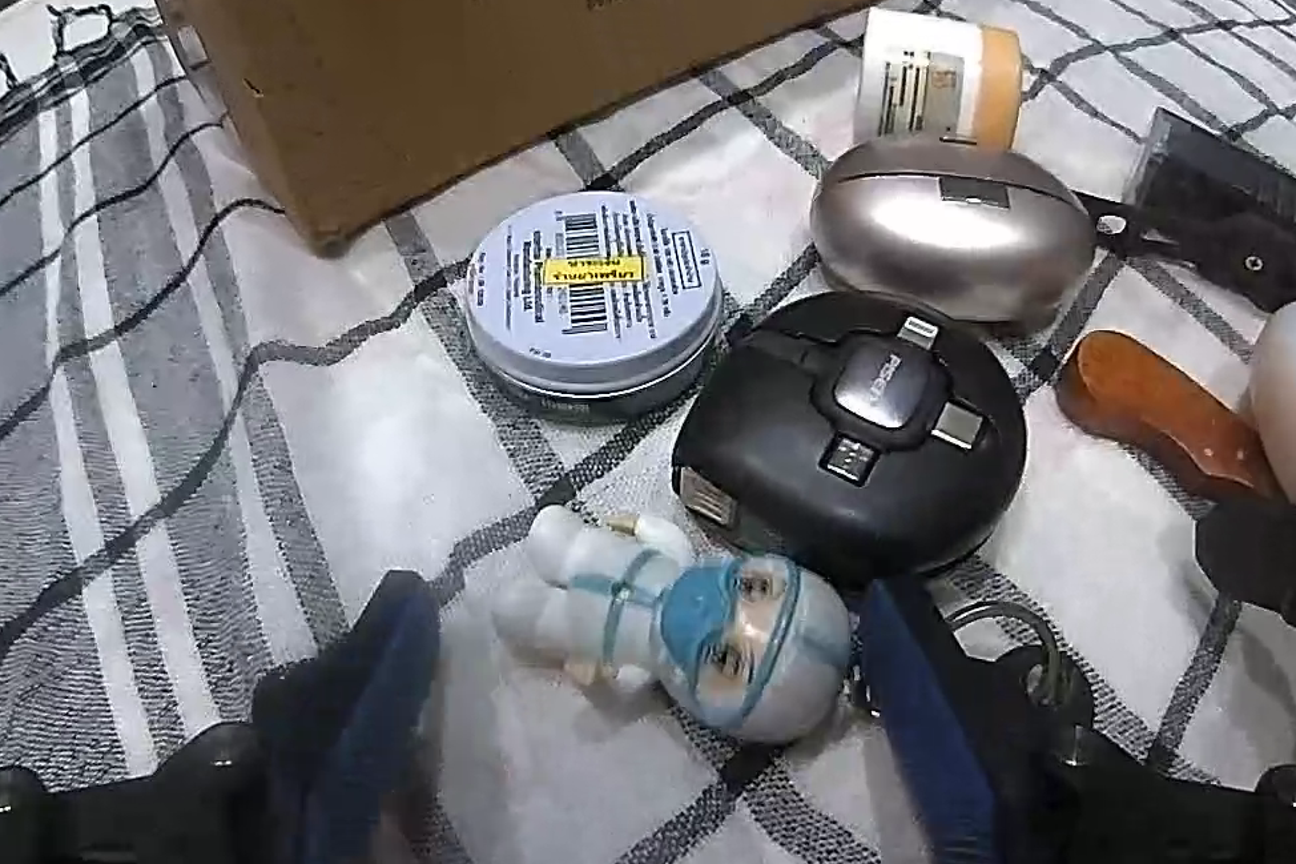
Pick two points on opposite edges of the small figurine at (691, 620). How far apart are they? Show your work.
Real span ≈ 4.8 cm
Endpoints: (528, 558), (844, 679)
Apparent span = √((844 - 528)² + (679 - 558)²) = 338 px
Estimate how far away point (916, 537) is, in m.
0.114
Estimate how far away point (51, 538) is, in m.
0.137
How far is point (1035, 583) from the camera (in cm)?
12.9
